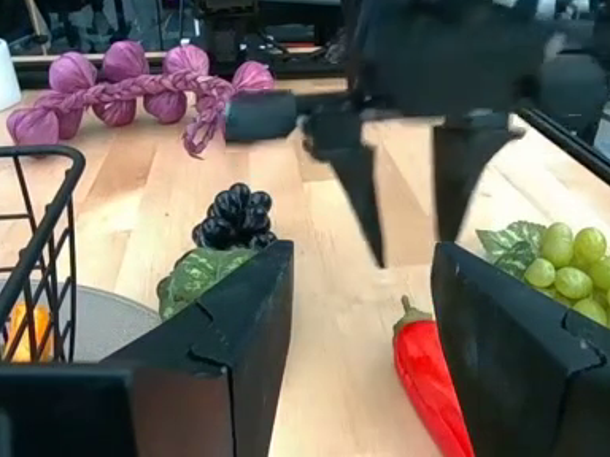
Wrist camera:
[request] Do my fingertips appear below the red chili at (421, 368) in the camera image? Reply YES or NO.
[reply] NO.
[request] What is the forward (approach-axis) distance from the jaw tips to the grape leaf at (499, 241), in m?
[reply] 0.231
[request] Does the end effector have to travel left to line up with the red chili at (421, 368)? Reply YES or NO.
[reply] NO.
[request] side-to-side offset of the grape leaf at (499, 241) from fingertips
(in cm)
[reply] 11.7 to the right
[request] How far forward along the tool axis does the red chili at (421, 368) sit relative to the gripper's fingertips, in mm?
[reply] 130
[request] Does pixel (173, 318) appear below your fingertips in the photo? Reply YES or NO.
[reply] YES.
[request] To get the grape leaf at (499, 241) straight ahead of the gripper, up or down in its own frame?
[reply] down
